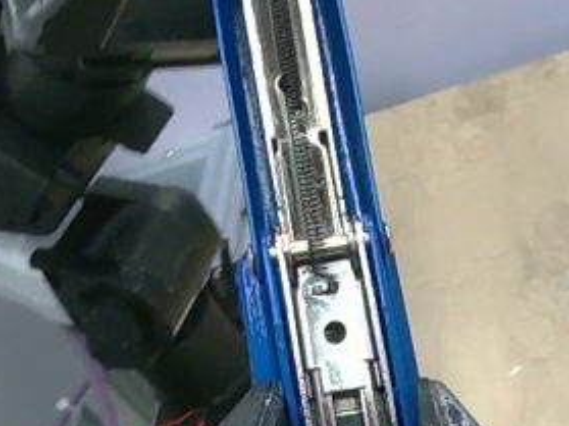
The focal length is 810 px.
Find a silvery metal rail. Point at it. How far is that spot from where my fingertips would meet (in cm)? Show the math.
Where the fingertips would meet: pixel (355, 398), depth ~ 14.9 cm
Silvery metal rail: pixel (349, 406), depth ~ 13.2 cm
Forward = object depth - fingertip depth = 13.2 - 14.9 = -1.7 cm
Right of the fingertips ~ -0.1 cm
Down from the fingertips ~ -0.1 cm
Total distance = sqrt(forward**2 + right**2 + down**2) = sqrt((-1.7)**2 + (-0.1)**2 + (-0.1)**2) = 1.7 cm
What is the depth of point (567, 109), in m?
0.56
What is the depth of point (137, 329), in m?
0.40
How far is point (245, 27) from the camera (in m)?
0.15
